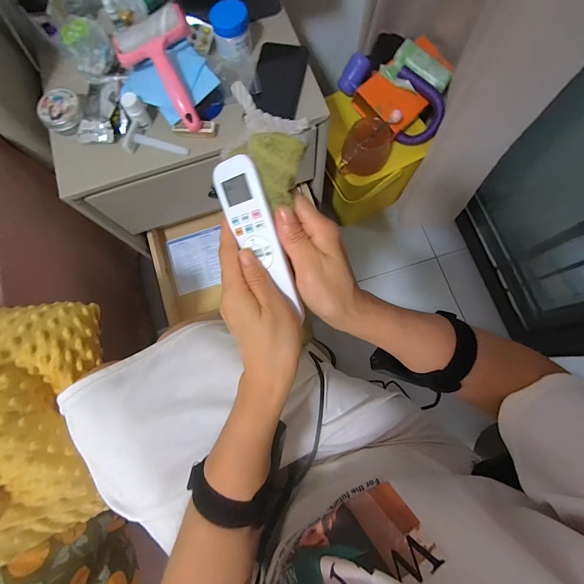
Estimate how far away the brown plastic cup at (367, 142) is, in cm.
63.6
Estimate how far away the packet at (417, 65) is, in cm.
62.2
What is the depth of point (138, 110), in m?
0.453
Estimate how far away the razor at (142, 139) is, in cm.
47.9
